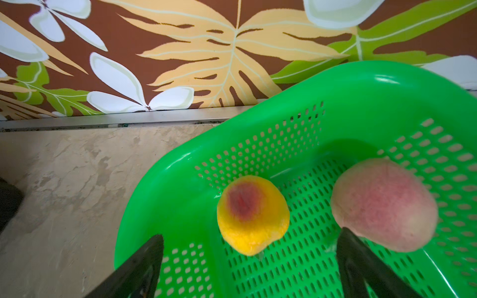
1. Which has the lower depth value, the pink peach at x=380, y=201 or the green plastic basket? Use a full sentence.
Looking at the pink peach at x=380, y=201 and the green plastic basket, what sits nearer the lens is the pink peach.
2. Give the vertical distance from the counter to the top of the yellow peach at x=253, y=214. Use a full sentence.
Measured up from the counter, the highest point of the yellow peach at x=253, y=214 is at 6.9 centimeters.
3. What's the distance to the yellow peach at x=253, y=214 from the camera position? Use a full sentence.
In this image, the depth of the yellow peach at x=253, y=214 is roughly 14.3 centimeters.
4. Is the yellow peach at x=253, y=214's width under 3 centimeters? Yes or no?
no
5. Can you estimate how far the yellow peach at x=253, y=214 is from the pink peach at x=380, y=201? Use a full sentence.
Going straight from the pink peach at x=380, y=201 to the yellow peach at x=253, y=214 covers 9.7 centimeters.
